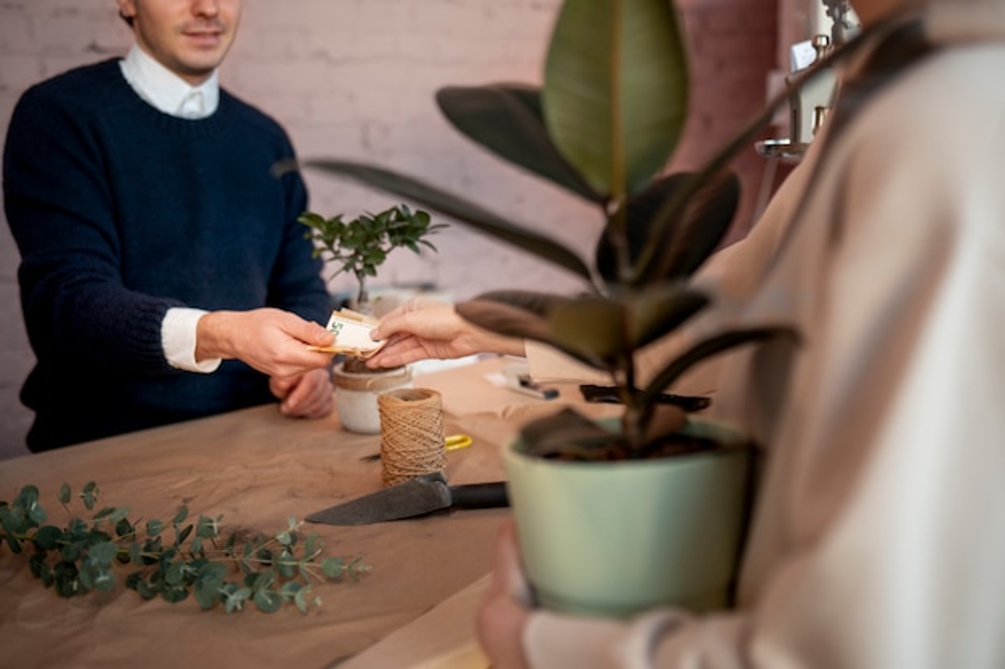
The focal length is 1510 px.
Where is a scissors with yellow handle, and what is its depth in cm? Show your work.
Pixel: (447, 445)
Edges: (360, 458), (472, 440)
Apparent size = √((472 − 360)² + (458 − 440)²) = 113 px
True size ≈ 14.2 cm
Distance = focal length × true size ÷ apparent size = 1510 × 14.2 ÷ 113 = 189.8 cm
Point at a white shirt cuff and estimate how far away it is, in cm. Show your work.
Pixel: (183, 340)
Edges: (172, 308), (196, 371)
Apparent size = √((196 − 172)² + (371 − 308)²) = 67 px
True size ≈ 8.9 cm
Distance = focal length × true size ÷ apparent size = 1510 × 8.9 ÷ 67 = 200.6 cm
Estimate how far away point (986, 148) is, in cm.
108.8
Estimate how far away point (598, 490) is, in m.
1.15
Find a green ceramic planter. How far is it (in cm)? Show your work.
Pixel: (633, 527)
Edges: (520, 536), (745, 517)
Apparent size = √((745 − 520)² + (536 − 517)²) = 226 px
True size ≈ 17.5 cm
Distance = focal length × true size ÷ apparent size = 1510 × 17.5 ÷ 226 = 116.9 cm
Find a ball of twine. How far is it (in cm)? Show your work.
Pixel: (411, 433)
Edges: (406, 480), (413, 389)
Apparent size = √((413 − 406)² + (480 − 389)²) = 91 px
True size ≈ 10.5 cm
Distance = focal length × true size ÷ apparent size = 1510 × 10.5 ÷ 91 = 174.2 cm
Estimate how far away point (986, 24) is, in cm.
111.4
